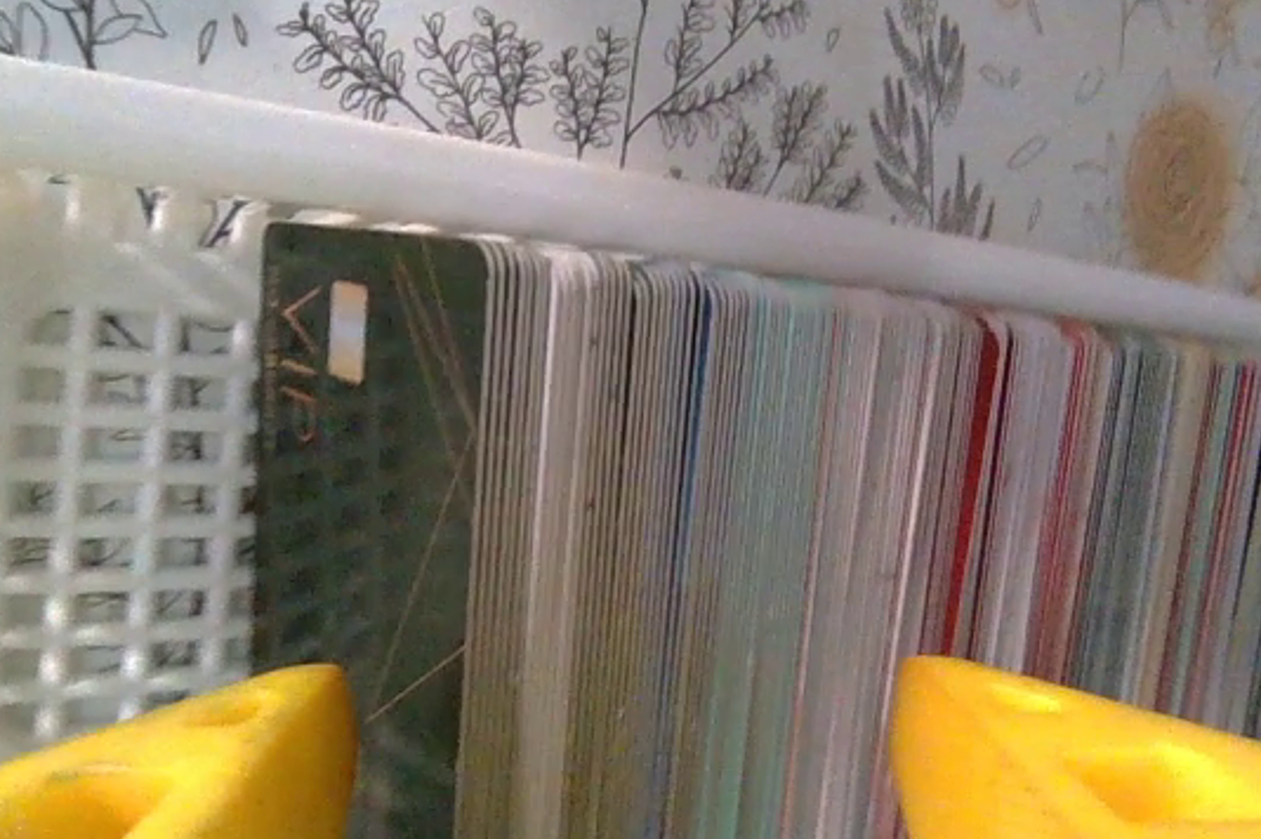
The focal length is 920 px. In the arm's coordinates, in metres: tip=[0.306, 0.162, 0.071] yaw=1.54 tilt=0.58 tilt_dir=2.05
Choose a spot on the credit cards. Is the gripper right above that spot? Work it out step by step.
Credit cards: at (844, 569)
Going straight down, the gripper lands at: (611, 694)
Offset right in the picture: about 0.032 m
Offset up in the picture: about 0.007 m
Picture right, in the arm's axes = (cos(yaw), sin(yaw)) = (cos(1.54), sin(1.54)) = (0.031, 1.000)
Picture up, in the arm's axes = (-sin(yaw), cos(yaw)) = (-1.000, 0.031)
Move = offset right * picture right + offset up * picture up = 0.032 * (0.031, 1.000) + 0.007 * (-1.000, 0.031) = (-0.006, 0.032) m
Target = tip + move = (0.306, 0.162) + (-0.006, 0.032) = (0.300, 0.194) m
Length of the move = sqrt((-0.006)^2 + 0.032^2) = 0.033 m
Lined up (within 0.02 m)? 0.033 >= 0.02, so no
